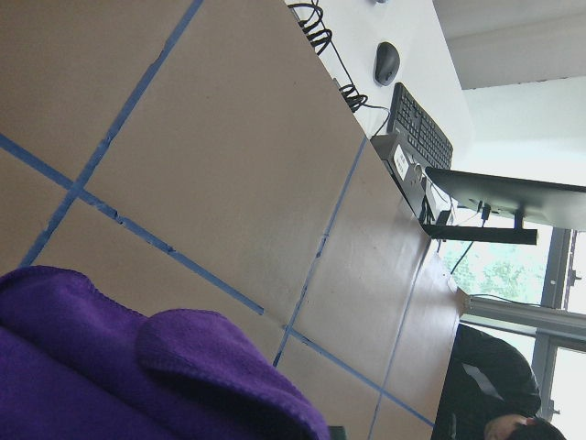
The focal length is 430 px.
How much further away from here is pixel (409, 105) than pixel (272, 30)? Roughly is fine.

Around 559 millimeters.

Pixel (356, 164) is less than 330 millimeters from camera, true? (yes/no)

No.

What depth does the camera see pixel (417, 115) at? Roughly is fine.

Around 1209 millimeters.

Depth to pixel (446, 331), please. Roughly is fine.

Around 1268 millimeters.

is pixel (335, 350) behind pixel (500, 414) depth-wise
(yes/no)

No.

How far does pixel (272, 30) sit from pixel (417, 115)? Roughly is fine.

Around 714 millimeters.

